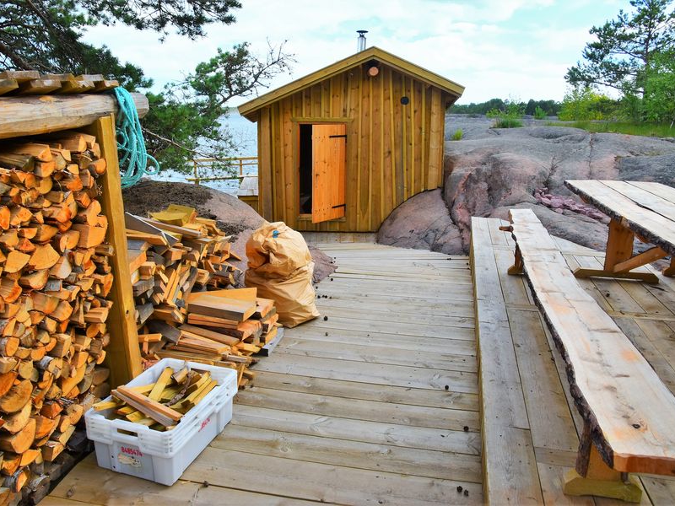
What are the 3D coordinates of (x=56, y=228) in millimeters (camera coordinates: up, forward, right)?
(132, 2882, -1485)

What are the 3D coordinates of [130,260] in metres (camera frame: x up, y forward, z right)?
(-0.05, 3.65, -1.38)

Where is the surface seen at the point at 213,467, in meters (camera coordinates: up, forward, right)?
(-1.22, 3.12, -0.70)

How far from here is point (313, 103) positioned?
32.7ft

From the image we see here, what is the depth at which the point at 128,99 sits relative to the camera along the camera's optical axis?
11.8ft

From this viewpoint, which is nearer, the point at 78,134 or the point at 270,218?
the point at 78,134

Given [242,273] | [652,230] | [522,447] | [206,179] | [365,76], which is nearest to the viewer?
[522,447]

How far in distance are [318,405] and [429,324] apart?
6.19 feet

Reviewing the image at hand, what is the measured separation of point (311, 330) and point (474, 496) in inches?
102

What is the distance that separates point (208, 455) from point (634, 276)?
4.40 m

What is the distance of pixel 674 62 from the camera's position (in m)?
17.5

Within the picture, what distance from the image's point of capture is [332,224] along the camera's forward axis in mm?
10471

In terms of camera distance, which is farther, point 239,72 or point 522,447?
point 239,72

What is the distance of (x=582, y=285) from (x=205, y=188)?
4.82 metres

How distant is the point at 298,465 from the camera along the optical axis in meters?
3.15

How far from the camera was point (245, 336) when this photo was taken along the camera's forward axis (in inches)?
173

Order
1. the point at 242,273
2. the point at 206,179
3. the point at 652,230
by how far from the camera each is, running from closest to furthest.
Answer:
1. the point at 652,230
2. the point at 242,273
3. the point at 206,179

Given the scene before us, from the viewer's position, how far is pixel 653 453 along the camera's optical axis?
1914mm

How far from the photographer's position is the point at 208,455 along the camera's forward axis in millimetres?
3233

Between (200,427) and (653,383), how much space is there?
7.56ft

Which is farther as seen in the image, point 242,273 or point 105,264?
point 242,273

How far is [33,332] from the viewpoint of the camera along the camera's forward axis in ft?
9.01

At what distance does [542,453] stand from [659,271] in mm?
4090
